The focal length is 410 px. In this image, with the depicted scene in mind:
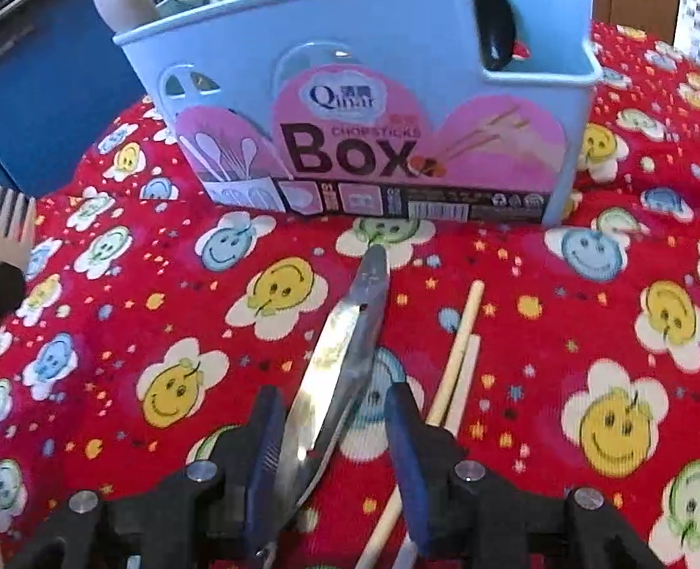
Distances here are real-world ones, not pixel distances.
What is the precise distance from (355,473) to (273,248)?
0.103m

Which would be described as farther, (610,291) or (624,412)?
(610,291)

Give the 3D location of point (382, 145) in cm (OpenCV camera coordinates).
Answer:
(1.2, -5.2, 14.5)

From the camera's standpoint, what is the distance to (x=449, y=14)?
96 millimetres

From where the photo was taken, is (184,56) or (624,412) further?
(184,56)

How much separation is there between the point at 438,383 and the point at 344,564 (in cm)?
6.4

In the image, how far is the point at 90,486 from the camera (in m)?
0.120

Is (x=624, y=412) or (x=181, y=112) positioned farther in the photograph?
(x=181, y=112)

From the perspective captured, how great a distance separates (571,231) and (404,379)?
95 mm

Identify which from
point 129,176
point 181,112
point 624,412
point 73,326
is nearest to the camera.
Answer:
point 624,412

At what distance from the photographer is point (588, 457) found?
100 millimetres

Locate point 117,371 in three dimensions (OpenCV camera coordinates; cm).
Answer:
(-10.1, 3.8, 15.2)

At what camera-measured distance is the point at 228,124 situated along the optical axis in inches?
6.01

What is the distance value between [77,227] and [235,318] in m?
0.162

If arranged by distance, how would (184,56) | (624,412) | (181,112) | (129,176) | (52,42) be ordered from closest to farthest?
(624,412), (184,56), (181,112), (129,176), (52,42)

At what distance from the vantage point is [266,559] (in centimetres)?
9.8

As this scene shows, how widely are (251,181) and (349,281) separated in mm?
71

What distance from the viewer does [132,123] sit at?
0.978ft

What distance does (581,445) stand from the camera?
10.3 cm

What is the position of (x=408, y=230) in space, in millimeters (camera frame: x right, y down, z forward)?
(25, -23, 169)

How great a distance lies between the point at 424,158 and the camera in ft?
0.481

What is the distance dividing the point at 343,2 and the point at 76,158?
0.685 m

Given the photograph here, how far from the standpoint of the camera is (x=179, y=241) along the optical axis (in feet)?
0.630
